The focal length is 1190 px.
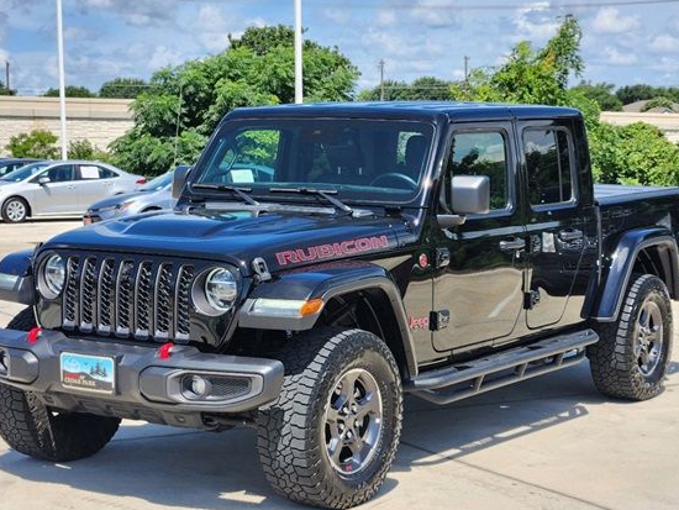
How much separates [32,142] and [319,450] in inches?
1635

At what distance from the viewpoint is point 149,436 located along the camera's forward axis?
720 centimetres

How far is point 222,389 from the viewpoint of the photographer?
5.32m

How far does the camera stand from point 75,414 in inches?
257

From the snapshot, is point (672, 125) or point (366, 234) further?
point (672, 125)

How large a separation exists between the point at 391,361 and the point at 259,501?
94 cm

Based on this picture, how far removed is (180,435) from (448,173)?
7.45 ft

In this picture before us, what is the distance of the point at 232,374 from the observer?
5244mm

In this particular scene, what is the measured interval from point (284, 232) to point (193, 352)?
0.82m

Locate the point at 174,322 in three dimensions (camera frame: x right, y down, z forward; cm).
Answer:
(-76, 31, 553)

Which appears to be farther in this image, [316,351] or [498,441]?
[498,441]

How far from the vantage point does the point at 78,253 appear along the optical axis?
19.3 ft

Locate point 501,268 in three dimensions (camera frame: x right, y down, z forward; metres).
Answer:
(0.95, 0.08, 6.99)

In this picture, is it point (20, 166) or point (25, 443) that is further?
point (20, 166)

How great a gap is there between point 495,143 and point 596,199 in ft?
4.17

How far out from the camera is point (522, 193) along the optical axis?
731cm

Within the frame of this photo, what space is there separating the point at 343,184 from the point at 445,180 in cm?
57

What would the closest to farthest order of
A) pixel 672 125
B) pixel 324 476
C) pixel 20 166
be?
1. pixel 324 476
2. pixel 20 166
3. pixel 672 125

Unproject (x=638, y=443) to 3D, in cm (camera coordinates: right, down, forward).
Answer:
(178, 113, 712)

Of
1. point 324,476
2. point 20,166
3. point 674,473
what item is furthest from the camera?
point 20,166

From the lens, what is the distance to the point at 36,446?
637 centimetres

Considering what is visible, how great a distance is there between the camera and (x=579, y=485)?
20.4ft

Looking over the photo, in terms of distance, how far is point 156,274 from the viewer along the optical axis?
5.58 meters
